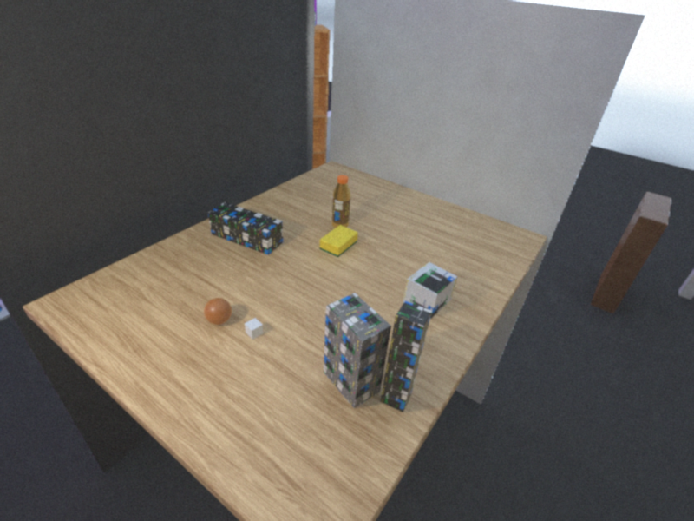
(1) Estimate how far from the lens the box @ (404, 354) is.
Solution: 653 mm.
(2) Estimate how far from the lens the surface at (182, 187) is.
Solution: 1235 mm.
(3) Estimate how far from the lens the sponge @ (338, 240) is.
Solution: 1106 mm.
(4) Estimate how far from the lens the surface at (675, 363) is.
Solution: 2004 mm.
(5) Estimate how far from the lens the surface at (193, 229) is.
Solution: 1167 mm.
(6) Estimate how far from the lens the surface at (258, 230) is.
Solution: 1057 mm.
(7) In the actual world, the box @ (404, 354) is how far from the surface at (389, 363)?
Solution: 42 mm.
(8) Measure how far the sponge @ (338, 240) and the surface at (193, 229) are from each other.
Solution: 420 mm.
